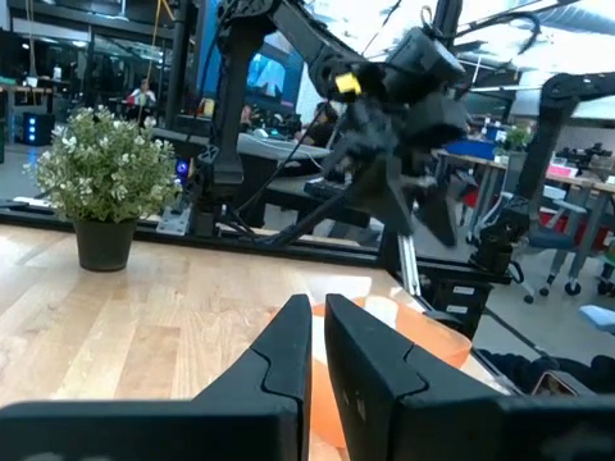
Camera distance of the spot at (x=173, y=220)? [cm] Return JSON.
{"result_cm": 74.9}
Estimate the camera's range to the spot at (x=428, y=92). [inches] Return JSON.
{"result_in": 17.4}
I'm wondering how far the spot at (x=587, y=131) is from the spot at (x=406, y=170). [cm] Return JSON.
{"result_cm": 336.6}
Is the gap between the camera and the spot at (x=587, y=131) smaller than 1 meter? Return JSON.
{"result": false}
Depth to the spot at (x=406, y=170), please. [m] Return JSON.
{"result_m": 0.445}
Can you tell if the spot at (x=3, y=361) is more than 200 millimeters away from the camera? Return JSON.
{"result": true}
